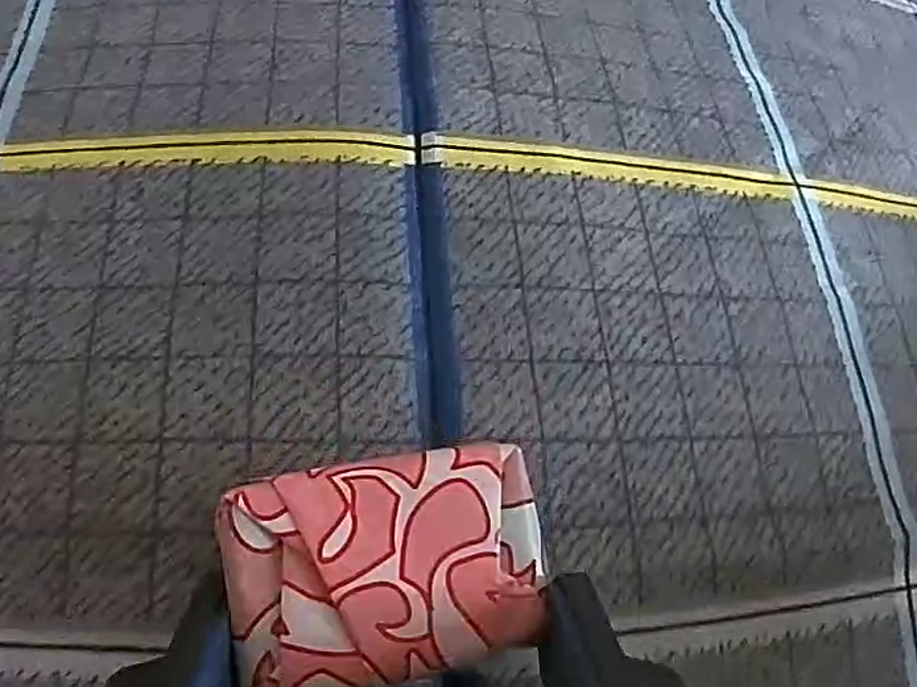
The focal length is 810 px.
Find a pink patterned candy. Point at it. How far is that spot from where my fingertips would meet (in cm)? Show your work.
Where the fingertips would meet: at (395, 601), depth: about 13.1 cm
Pink patterned candy: at (381, 572), depth: about 10.7 cm
Ahead = object depth - fingertip depth = 10.7 - 13.1 = -2.4 cm
Right of the fingertips: about -0.2 cm
Down from the fingertips: about -1.0 cm
Distance = sqrt(ahead^2 + right^2 + down^2) = sqrt((-2.4)^2 + (-0.2)^2 + (-1.0)^2) = 2.6 cm
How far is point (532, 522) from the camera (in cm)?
11.5
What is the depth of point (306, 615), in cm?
10.4
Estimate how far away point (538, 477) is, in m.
0.150
